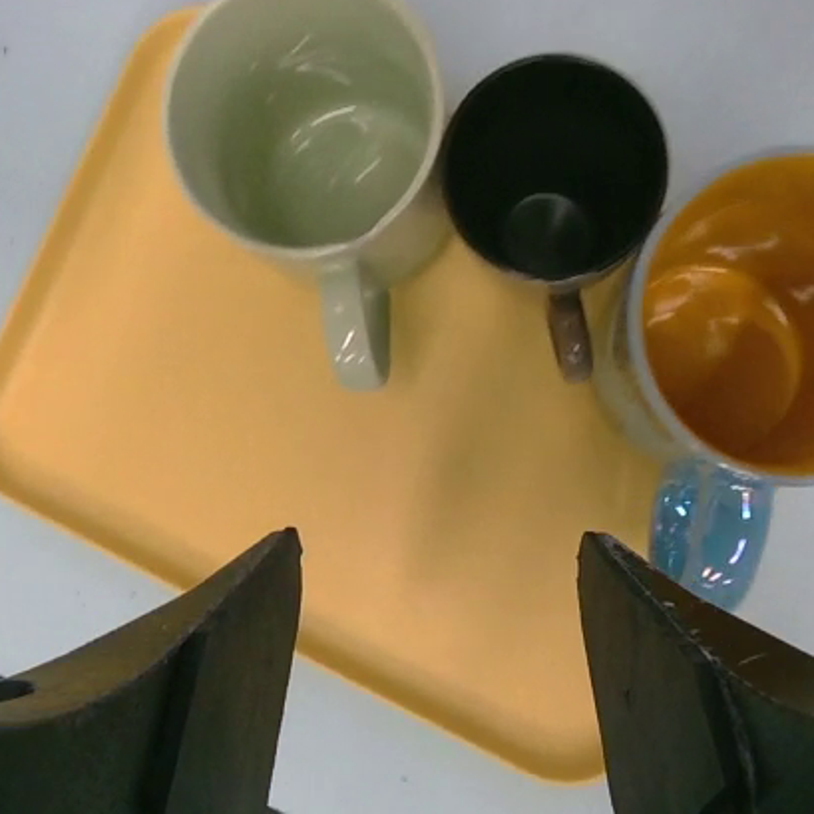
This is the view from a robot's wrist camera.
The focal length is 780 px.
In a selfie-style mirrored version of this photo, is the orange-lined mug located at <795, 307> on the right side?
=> No.
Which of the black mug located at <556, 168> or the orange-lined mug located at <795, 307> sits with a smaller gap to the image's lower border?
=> The orange-lined mug.
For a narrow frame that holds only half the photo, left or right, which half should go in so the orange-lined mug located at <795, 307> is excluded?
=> Left.
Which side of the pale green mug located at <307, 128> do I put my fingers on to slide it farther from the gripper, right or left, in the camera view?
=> Right.
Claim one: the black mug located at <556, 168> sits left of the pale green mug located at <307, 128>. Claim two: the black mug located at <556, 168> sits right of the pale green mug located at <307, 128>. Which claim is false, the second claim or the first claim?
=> The first claim.
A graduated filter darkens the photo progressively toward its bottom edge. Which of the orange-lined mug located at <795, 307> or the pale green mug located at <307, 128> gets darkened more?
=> The orange-lined mug.
